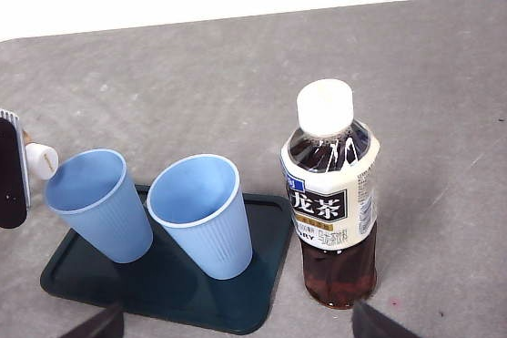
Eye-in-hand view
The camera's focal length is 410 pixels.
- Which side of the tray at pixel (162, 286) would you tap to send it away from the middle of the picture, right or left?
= right
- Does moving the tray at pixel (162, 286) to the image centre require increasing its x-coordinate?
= yes
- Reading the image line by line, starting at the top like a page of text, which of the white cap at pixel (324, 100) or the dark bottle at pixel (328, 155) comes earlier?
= the white cap
